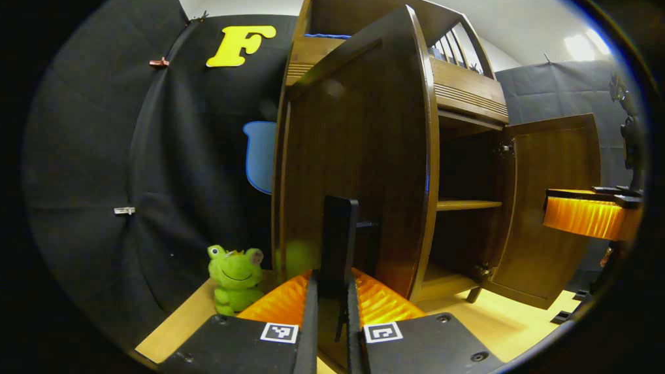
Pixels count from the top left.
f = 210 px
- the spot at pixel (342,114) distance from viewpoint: 20.4 cm.
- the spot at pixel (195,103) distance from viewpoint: 65.2 cm.
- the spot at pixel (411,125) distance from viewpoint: 12.8 cm.
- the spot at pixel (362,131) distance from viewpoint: 17.6 cm.
